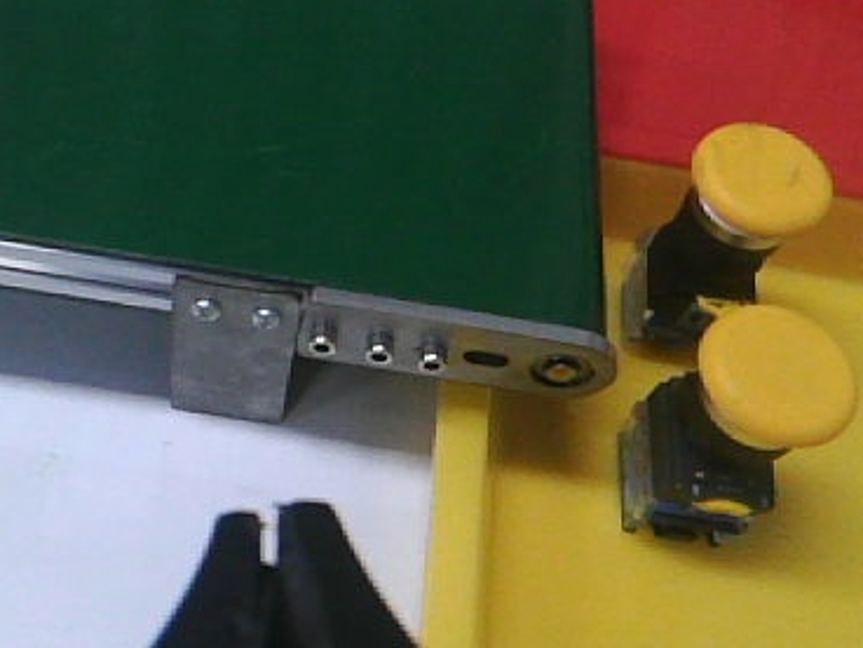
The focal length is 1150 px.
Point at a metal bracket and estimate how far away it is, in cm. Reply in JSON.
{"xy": [235, 332], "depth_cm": 30.1}
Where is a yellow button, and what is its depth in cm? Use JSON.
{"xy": [760, 179], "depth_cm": 31.3}
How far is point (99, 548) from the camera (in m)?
0.320
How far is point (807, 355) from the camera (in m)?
0.281
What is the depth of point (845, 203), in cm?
37.3
